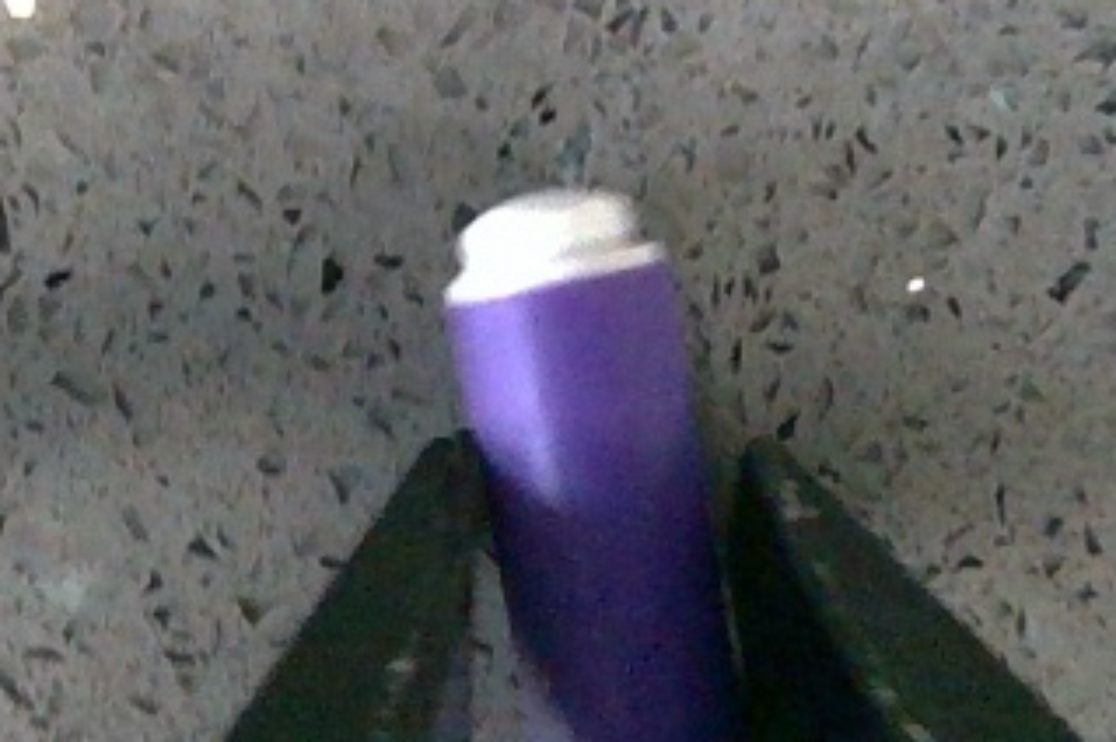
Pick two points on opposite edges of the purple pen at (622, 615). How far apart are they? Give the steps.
Actual size ≈ 1.4 cm
Endpoints: (515, 635), (718, 598)
Size in pixels = sqrt((718 - 515)^2 + (635 - 598)^2) = 206 px
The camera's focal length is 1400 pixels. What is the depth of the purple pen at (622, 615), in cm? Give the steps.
Depth = focal length * actual size / size in pixels = 1400 * 1.4 / 206 = 9.5 cm
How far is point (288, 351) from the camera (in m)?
0.105
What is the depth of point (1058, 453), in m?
0.106
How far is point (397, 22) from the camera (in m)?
0.107
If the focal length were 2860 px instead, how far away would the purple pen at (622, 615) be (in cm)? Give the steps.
Depth = focal length * actual size / size in pixels = 2860 * 1.4 / 206 = 19.4 cm
